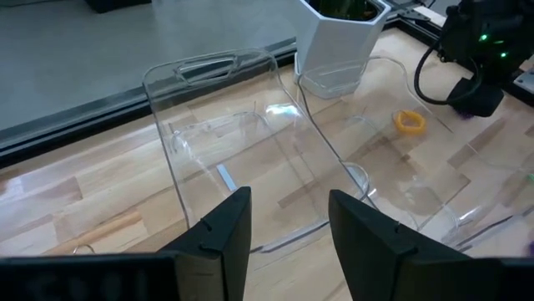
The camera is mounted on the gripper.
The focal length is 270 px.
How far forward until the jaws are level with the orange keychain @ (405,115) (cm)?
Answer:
36.9 cm
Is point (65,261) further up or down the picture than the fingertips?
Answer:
down
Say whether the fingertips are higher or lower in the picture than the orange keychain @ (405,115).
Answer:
lower
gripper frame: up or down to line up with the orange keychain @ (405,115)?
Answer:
down
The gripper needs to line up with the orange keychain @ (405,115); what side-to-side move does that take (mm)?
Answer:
right: 226 mm
